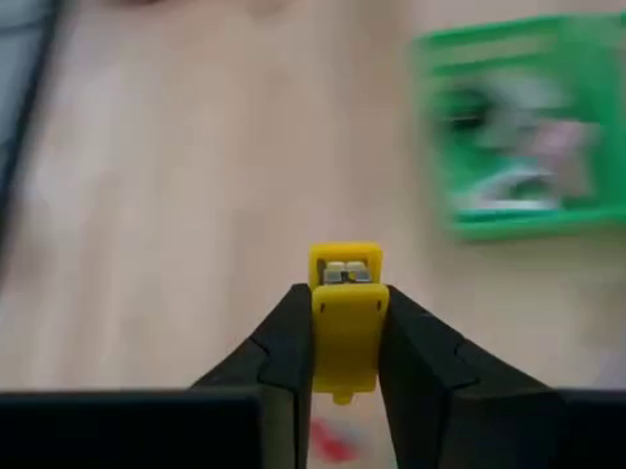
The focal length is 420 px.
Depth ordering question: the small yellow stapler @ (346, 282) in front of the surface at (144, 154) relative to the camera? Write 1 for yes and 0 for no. 1
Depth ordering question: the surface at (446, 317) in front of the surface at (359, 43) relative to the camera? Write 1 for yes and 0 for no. 1
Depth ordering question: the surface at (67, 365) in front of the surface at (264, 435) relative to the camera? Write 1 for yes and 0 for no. 0
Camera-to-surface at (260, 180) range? 33.5 centimeters
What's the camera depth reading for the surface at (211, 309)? 30.0 centimeters
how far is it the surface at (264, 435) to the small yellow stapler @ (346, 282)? 5.9 centimeters
